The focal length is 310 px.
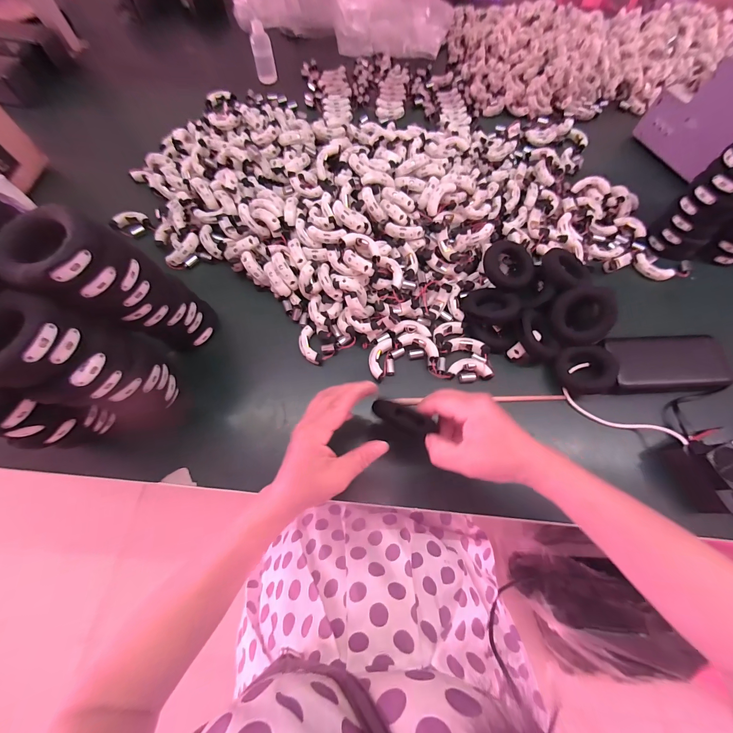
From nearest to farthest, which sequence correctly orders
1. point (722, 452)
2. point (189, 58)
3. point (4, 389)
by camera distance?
point (4, 389) < point (722, 452) < point (189, 58)

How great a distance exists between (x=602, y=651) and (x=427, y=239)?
1.015 meters

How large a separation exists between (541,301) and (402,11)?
2.196 feet

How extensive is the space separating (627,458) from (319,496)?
400 millimetres

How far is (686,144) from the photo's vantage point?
53.1 centimetres

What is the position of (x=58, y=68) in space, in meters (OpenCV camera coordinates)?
(-0.636, -0.616, 0.643)

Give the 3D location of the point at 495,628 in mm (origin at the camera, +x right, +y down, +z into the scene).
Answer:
(177, 360, 427)

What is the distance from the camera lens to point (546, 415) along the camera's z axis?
0.403m

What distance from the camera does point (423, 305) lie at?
43.0cm

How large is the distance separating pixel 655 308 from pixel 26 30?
1238 mm

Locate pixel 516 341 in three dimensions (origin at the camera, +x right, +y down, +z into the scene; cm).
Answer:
(20.1, -3.3, 41.8)

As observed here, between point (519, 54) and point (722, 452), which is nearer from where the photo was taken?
point (722, 452)

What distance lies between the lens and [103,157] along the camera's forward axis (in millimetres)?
592

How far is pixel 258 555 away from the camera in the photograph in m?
0.286

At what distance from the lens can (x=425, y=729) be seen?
0.600 ft

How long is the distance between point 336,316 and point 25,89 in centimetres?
79.4

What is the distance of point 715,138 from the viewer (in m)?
0.499

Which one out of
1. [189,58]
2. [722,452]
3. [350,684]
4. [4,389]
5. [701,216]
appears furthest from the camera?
[189,58]

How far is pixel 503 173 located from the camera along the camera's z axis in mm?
507

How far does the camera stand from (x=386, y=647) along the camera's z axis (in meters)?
0.315

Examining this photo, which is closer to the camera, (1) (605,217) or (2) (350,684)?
(2) (350,684)

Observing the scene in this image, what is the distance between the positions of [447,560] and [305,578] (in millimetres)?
189
